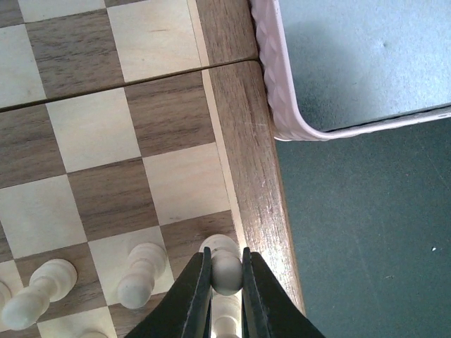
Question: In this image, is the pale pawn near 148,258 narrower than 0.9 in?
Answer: Yep

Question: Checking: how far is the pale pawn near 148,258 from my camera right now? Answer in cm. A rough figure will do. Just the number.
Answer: 11

